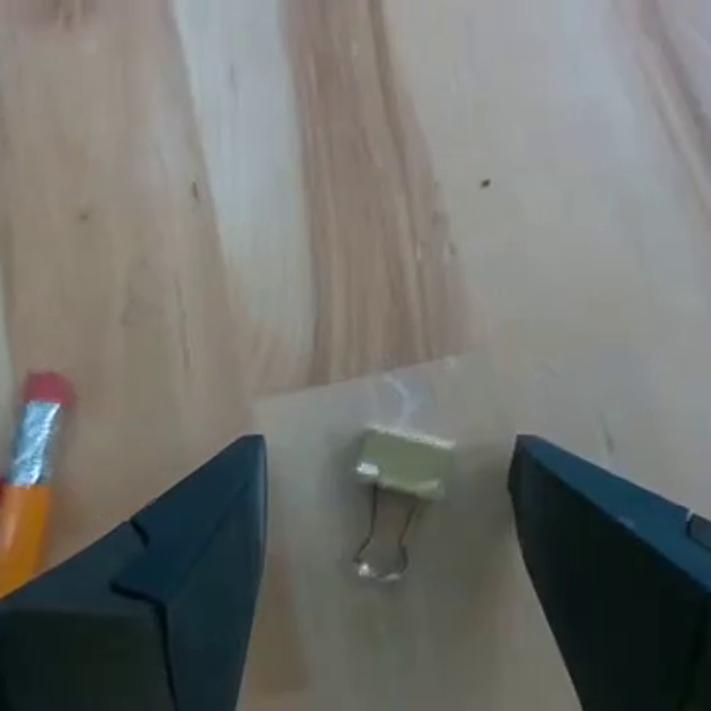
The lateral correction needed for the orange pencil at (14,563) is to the left.
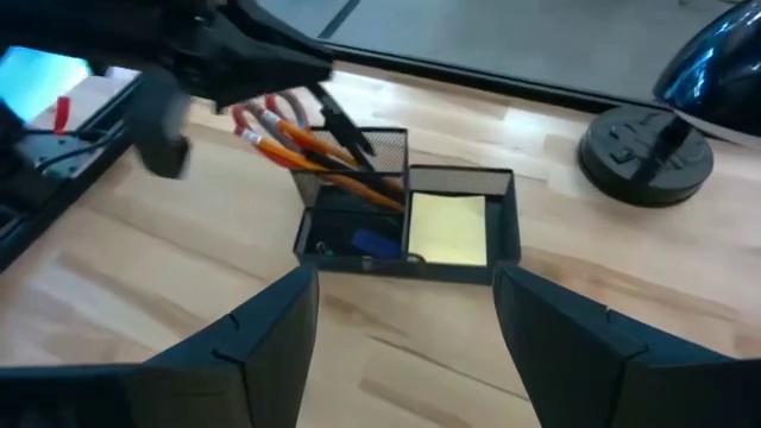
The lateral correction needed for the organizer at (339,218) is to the left.
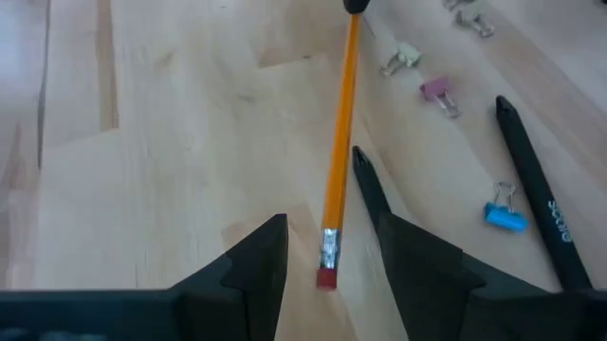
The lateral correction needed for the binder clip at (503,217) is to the right.
